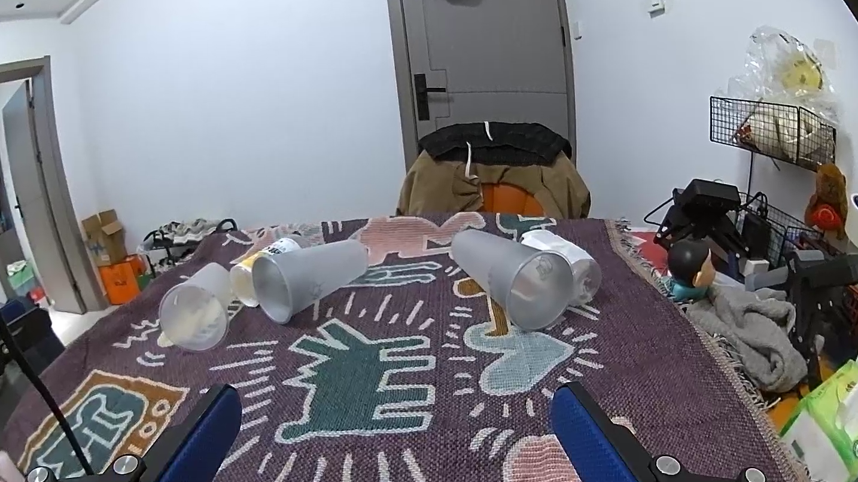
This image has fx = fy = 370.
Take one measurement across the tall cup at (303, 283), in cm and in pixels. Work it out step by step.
Actual span ≈ 15.1 cm
Edges: (255, 292), (362, 273)
Span in the image = sqrt((362 - 255)^2 + (292 - 273)^2) = 109 px
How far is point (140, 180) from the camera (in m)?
1.956
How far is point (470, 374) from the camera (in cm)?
32.6
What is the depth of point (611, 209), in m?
1.343
